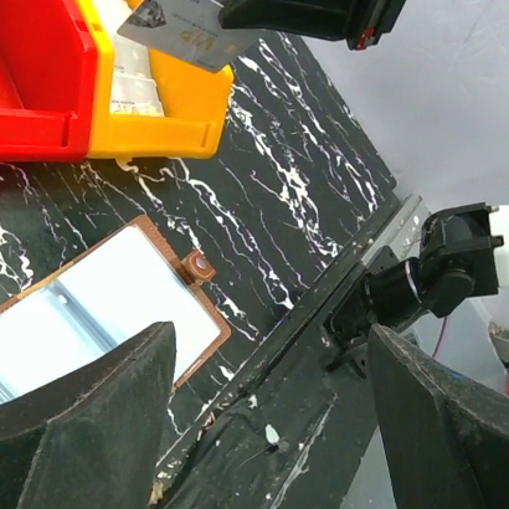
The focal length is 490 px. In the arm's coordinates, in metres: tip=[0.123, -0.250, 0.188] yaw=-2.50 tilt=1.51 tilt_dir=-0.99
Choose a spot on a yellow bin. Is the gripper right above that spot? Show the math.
Yellow bin: at (193, 93)
Spot straight below the gripper: (39, 447)
Offset right in the image ≈ 0.024 m
Offset up in the image ≈ 0.273 m
Image right, in the arm's axes = (cos(yaw), sin(yaw)) = (cos(-2.50), sin(-2.50)) = (-0.801, -0.598)
Image up, in the arm's axes = (-sin(yaw), cos(yaw)) = (0.598, -0.801)
Move = offset right × image right + offset up × image up = 0.024 × (-0.801, -0.598) + 0.273 × (0.598, -0.801) = (0.144, -0.233) m
Target = tip + move = (0.123, -0.250) + (0.144, -0.233) = (0.267, -0.483) m
Distance to move = √(0.144² + (-0.233)²) = 0.274 m
Lined up (within 0.02 m)? 0.274 ≥ 0.02, so no
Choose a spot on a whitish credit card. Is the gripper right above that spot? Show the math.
Whitish credit card: at (176, 21)
Spot straight below the gripper: (39, 447)
Offset right in the image ≈ -0.029 m, after correcting for the viewing angle (in raw pixels, the point is right of the landing spot)
Offset up in the image ≈ 0.227 m
Image right, in the arm's axes = (cos(yaw), sin(yaw)) = (cos(-2.50), sin(-2.50)) = (-0.801, -0.598)
Image up, in the arm's axes = (-sin(yaw), cos(yaw)) = (0.598, -0.801)
Move = offset right × image right + offset up × image up = -0.029 × (-0.801, -0.598) + 0.227 × (0.598, -0.801) = (0.159, -0.164) m
Target = tip + move = (0.123, -0.250) + (0.159, -0.164) = (0.282, -0.414) m
Distance to move = √(0.159² + (-0.164)²) = 0.228 m
Lined up (within 0.02 m)? 0.228 ≥ 0.02, so no
